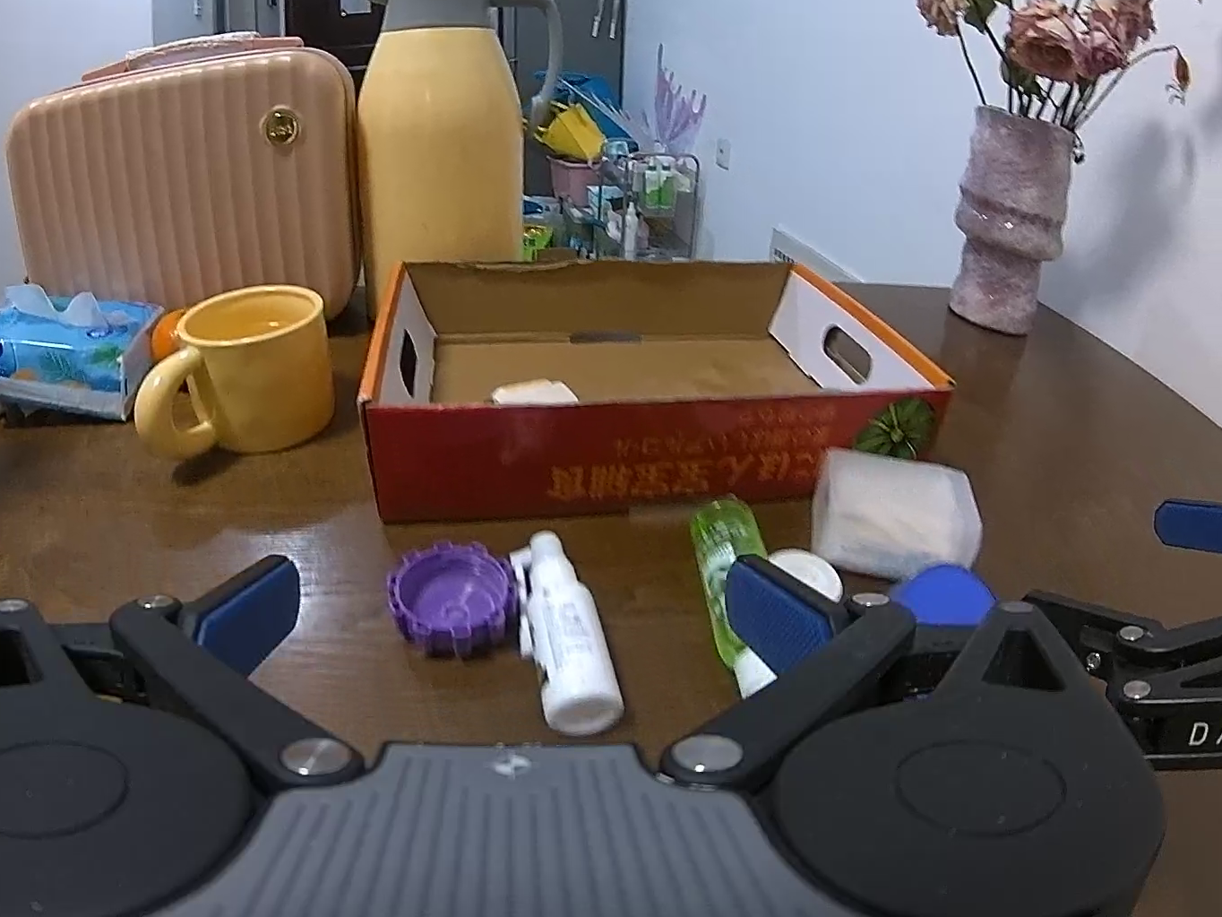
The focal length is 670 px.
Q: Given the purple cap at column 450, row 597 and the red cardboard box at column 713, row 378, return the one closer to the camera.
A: The purple cap
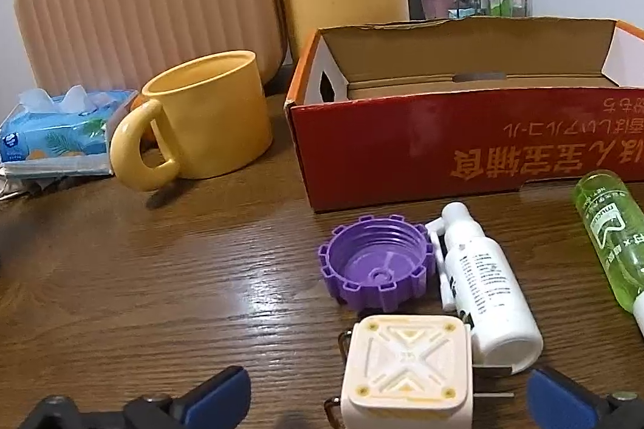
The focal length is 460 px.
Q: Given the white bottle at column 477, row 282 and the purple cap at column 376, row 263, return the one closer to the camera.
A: The white bottle
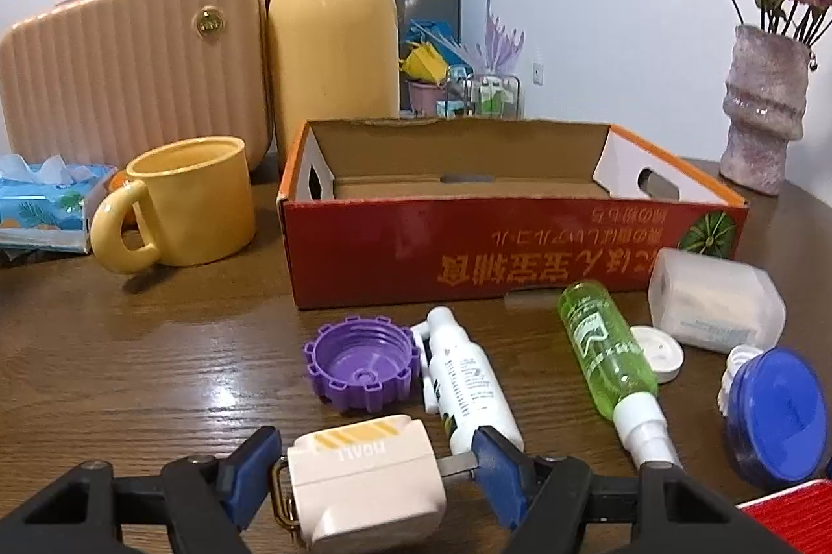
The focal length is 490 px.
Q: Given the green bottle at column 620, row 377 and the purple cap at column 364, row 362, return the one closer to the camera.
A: The green bottle
